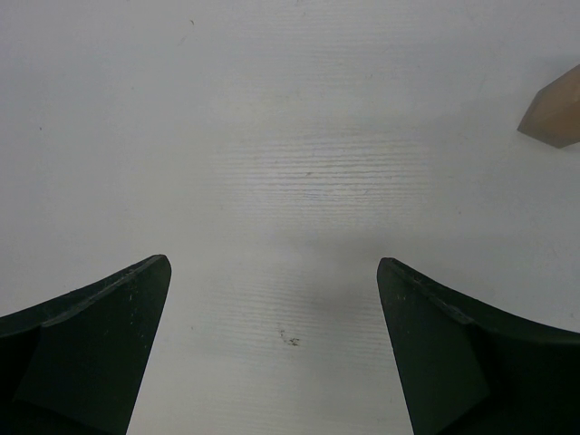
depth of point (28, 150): 32cm
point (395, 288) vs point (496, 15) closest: Point (395, 288)
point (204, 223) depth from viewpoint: 29cm
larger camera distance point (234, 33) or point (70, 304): Point (234, 33)
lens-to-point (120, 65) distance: 30cm
